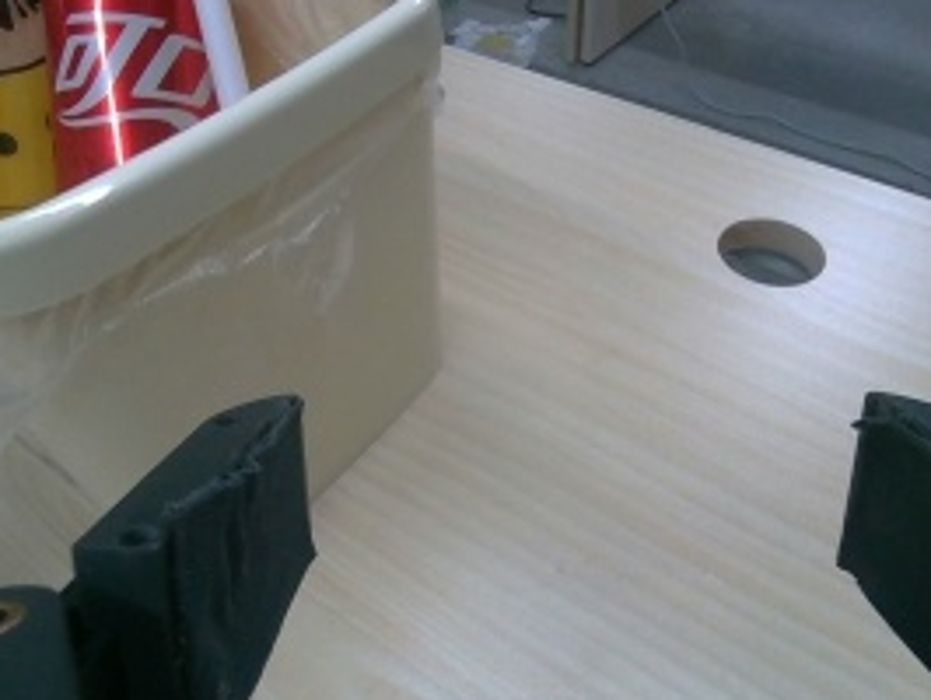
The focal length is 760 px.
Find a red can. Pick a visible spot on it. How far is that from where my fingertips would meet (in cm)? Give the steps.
Where the fingertips would meet: at (566, 425), depth ~ 11.2 cm
Red can: at (127, 61), depth ~ 23.7 cm
Forward = object depth - fingertip depth = 23.7 - 11.2 = 12.5 cm
Right of the fingertips ~ -12.7 cm
Down from the fingertips ~ -10.7 cm
Distance = sqrt(forward**2 + right**2 + down**2) = sqrt(12.5**2 + (-12.7)**2 + (-10.7)**2) = 20.8 cm
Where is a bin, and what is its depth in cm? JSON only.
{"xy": [204, 285], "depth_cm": 17.6}
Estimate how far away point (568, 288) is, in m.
0.34
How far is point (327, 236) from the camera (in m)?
0.20
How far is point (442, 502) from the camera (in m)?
0.27
